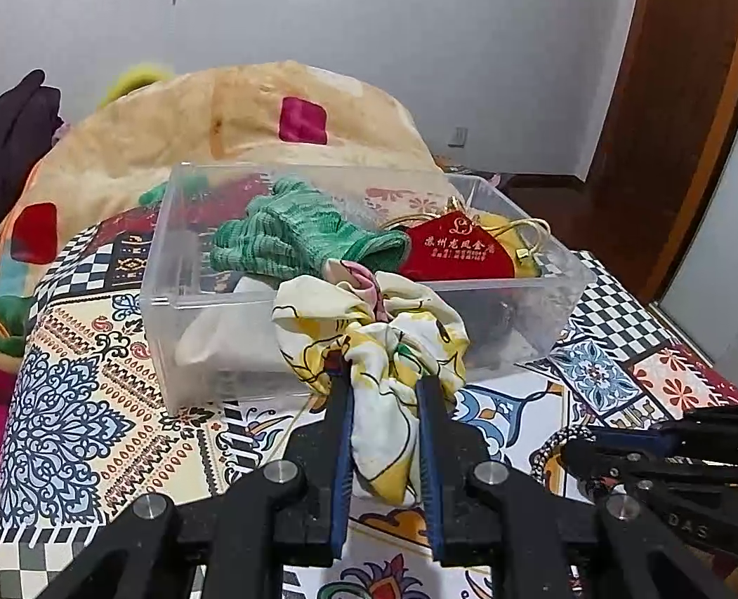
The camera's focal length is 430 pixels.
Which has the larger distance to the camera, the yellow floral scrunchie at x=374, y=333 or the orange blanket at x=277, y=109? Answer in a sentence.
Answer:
The orange blanket, it's more distant.
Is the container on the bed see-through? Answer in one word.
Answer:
Yes
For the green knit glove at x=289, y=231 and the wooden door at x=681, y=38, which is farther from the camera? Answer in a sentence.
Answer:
The wooden door is further.
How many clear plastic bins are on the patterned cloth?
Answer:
One
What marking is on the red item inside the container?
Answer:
It has gold-coloured Chinese characters printed on it.
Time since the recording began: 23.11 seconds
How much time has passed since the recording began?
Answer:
23.11 seconds
